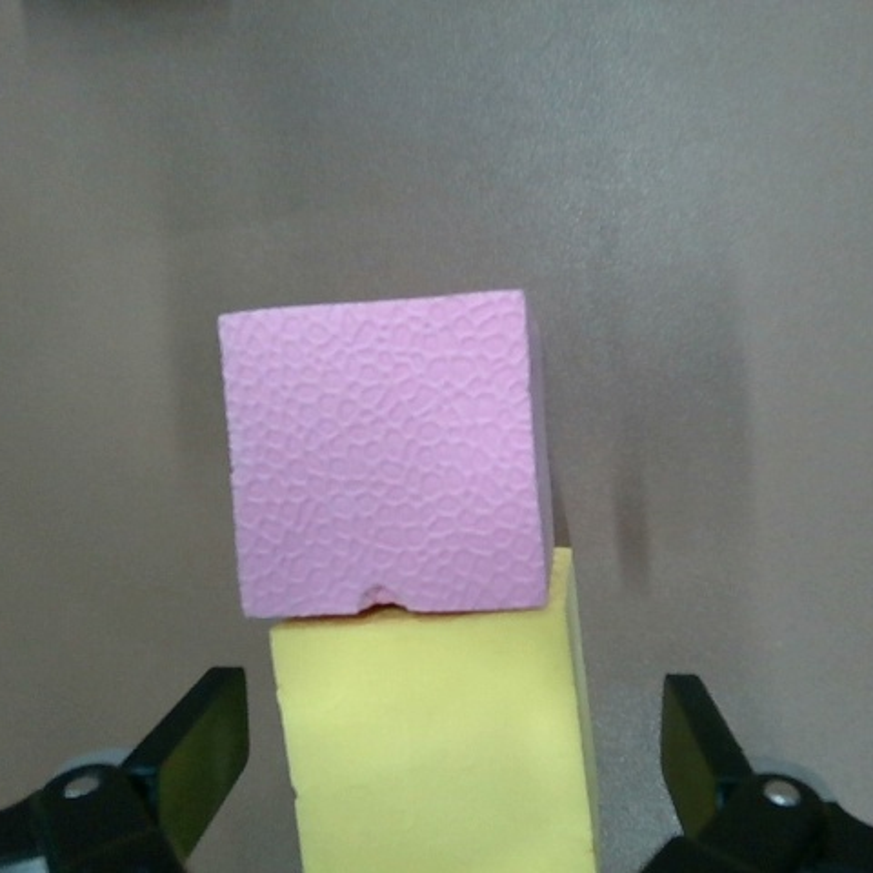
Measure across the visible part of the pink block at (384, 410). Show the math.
Actual span ~ 5.7 cm
Edge pixels: (376, 302), (399, 603)
Span in pixels = sqrt((399 - 376)**2 + (603 - 302)**2) = 302 px
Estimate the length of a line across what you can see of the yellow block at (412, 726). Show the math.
Actual span ~ 6.0 cm
Edge pixels: (287, 740), (587, 709)
Span in pixels = sqrt((587 - 287)**2 + (740 - 709)**2) = 302 px
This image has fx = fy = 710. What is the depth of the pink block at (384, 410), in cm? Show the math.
Depth = focal length * actual span / span in pixels = 710 * 5.7 / 302 = 13.4 cm
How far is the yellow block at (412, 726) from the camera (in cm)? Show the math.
Depth = focal length * actual span / span in pixels = 710 * 6.0 / 302 = 14.1 cm
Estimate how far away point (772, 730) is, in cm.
18.8
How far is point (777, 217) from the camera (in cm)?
18.1
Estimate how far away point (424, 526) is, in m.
0.133
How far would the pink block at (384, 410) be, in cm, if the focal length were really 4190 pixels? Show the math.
Depth = focal length * actual span / span in pixels = 4190 * 5.7 / 302 = 79.1 cm
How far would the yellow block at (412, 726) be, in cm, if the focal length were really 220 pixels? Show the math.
Depth = focal length * actual span / span in pixels = 220 * 6.0 / 302 = 4.4 cm
